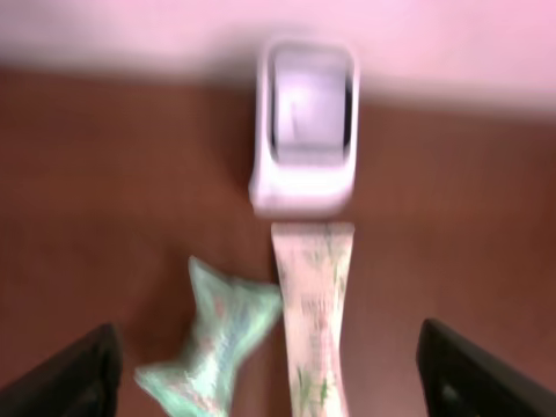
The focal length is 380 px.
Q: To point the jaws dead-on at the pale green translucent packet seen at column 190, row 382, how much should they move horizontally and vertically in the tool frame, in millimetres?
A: 61 millimetres left, 168 millimetres down
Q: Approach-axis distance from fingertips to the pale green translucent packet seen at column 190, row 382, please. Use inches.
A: roughly 5 inches
